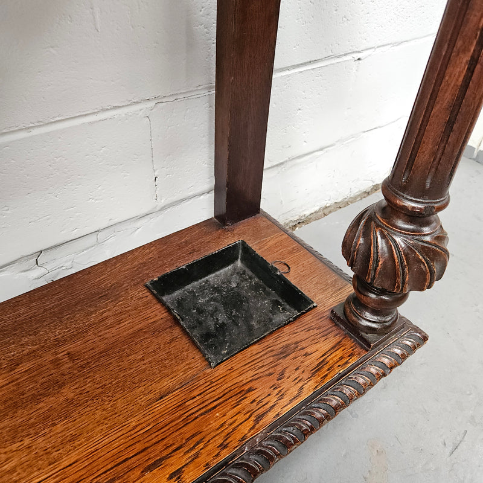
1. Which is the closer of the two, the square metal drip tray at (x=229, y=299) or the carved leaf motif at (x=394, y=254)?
the carved leaf motif
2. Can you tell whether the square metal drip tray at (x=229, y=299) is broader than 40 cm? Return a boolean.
false
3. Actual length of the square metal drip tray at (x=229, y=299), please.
22.9 cm
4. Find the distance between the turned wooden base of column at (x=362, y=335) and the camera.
83.5 cm
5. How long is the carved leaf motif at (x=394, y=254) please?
11.8 cm
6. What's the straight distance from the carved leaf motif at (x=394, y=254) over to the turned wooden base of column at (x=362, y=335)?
15.9 cm
